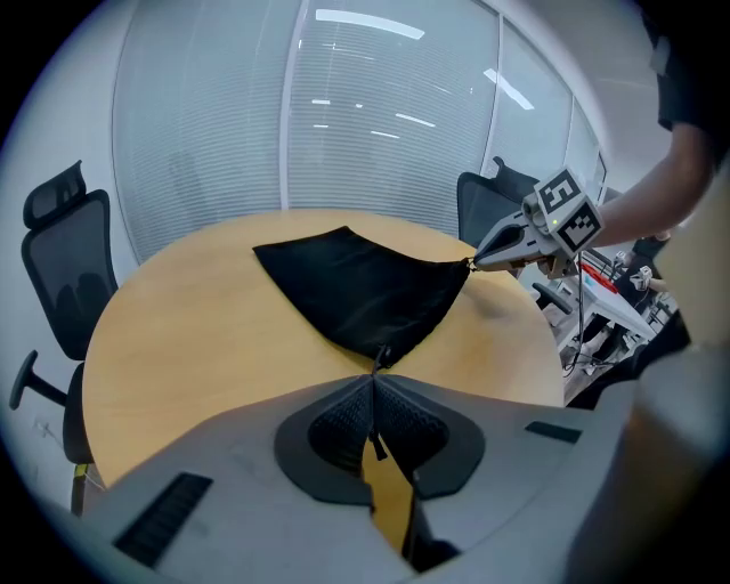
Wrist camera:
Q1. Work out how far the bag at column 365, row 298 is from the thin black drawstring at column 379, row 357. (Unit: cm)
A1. about 8.7 cm

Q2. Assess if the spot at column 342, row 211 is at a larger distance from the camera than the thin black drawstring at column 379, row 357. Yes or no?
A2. yes

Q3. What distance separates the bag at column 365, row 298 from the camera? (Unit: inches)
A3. about 8.4 in

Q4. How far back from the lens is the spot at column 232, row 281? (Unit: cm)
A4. about 21.4 cm

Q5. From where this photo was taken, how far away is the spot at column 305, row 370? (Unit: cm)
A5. about 12.9 cm

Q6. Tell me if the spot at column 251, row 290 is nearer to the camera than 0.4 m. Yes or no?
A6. yes

